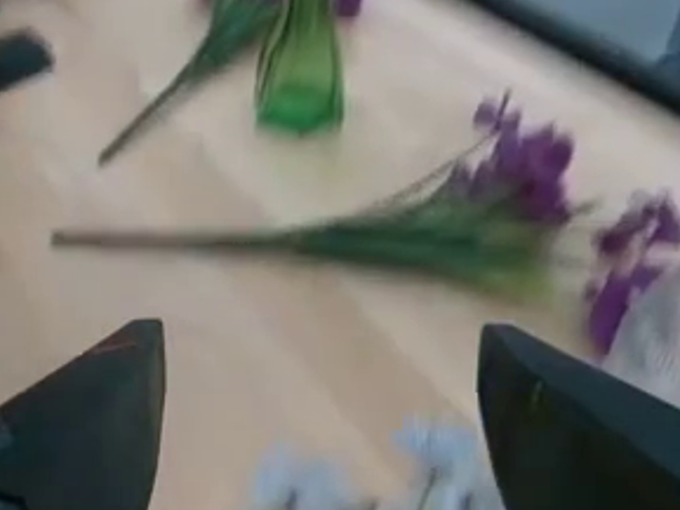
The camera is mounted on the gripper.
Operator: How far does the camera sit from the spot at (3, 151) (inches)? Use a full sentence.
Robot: Relative to the camera, the spot at (3, 151) sits at a depth of 17.9 inches.
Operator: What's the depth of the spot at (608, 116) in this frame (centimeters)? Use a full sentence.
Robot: From the lens, the spot at (608, 116) is about 55.0 centimeters away.
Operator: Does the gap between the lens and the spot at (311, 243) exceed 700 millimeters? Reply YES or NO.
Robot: NO
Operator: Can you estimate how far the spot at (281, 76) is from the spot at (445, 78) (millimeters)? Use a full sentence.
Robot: In the real scene, the spot at (445, 78) and the spot at (281, 76) are separated by 139 millimeters, point to point.
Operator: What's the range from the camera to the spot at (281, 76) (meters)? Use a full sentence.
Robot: Seen from the camera, the spot at (281, 76) lies at a depth of 0.494 meters.
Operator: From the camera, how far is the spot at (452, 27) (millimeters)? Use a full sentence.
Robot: From the lens, the spot at (452, 27) is about 631 millimeters away.
